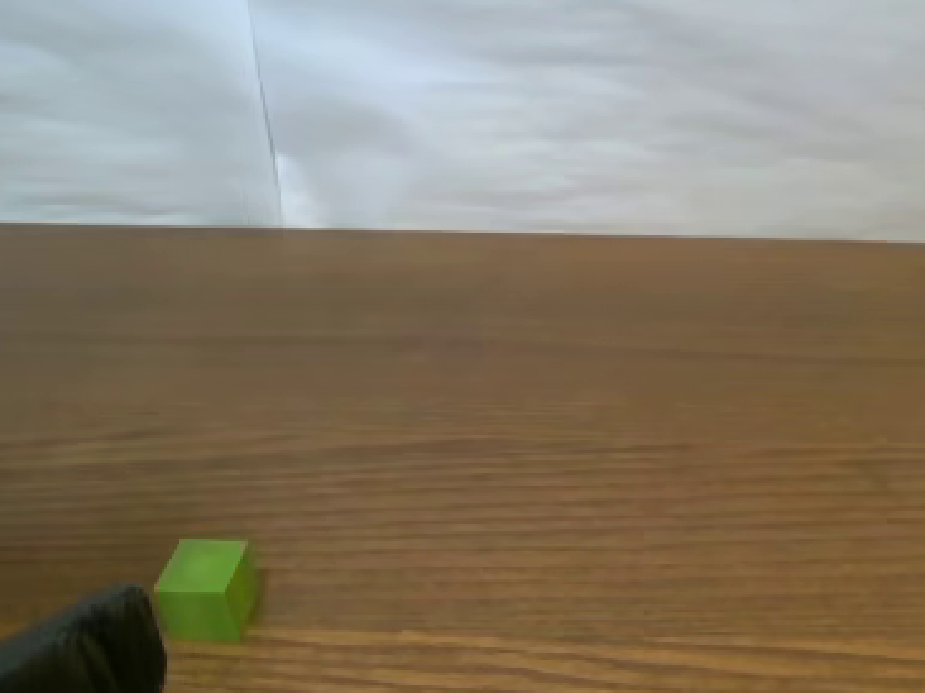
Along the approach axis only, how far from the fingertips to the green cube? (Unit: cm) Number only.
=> 15
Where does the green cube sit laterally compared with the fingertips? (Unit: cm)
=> 13 to the left
